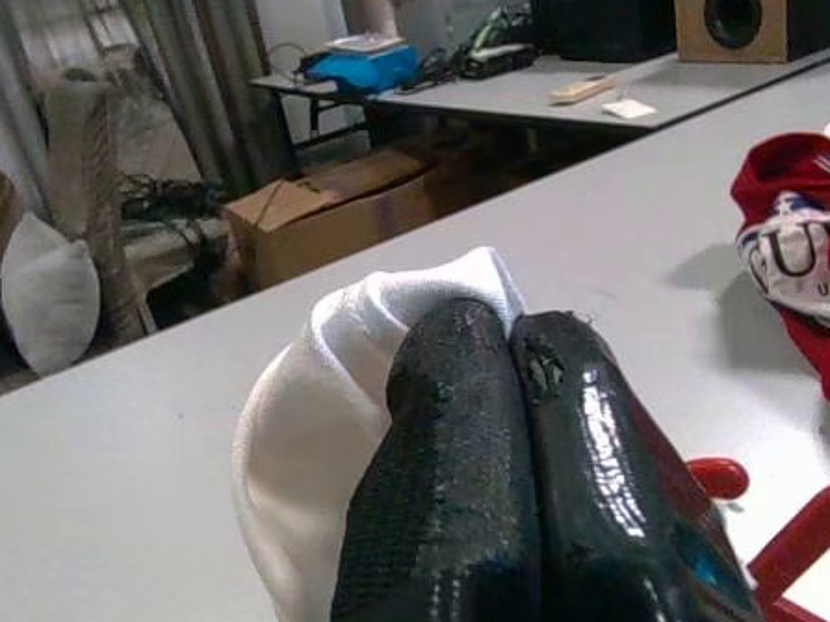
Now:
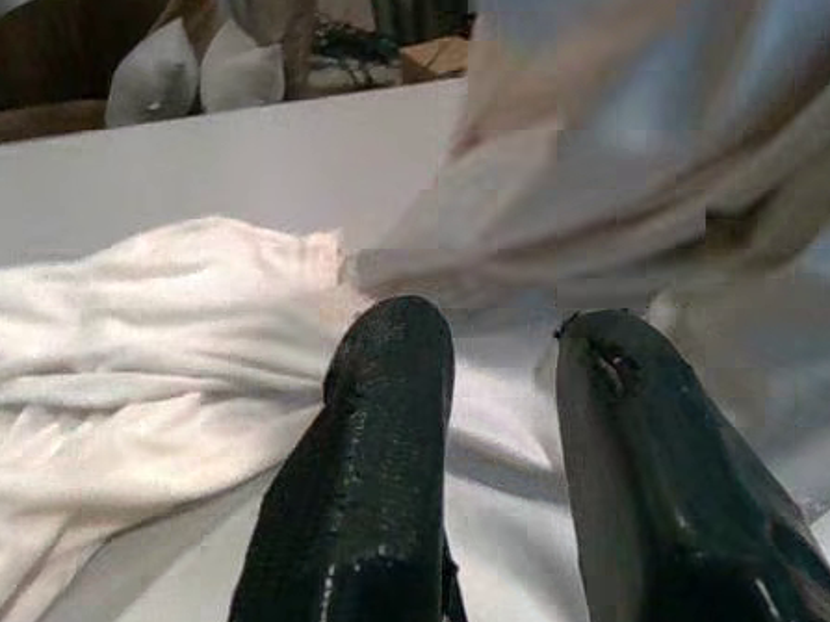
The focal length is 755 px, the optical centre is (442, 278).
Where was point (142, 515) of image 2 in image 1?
out of view
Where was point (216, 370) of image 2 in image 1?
out of view
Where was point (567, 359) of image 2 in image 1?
on the gripper
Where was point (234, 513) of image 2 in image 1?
out of view
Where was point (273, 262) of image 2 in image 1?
out of view
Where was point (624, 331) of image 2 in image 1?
on the gripper
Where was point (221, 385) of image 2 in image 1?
out of view
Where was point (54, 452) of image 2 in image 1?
out of view
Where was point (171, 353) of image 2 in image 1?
out of view
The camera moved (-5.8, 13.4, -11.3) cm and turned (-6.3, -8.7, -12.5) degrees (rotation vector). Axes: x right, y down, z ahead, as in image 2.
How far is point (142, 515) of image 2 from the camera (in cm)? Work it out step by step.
Match in image 1: out of view, so can't triangulate
Depth by eye ≈ 28.3 cm
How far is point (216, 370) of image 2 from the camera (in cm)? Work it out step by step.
Match in image 1: out of view, so can't triangulate
Depth by eye ≈ 34.3 cm
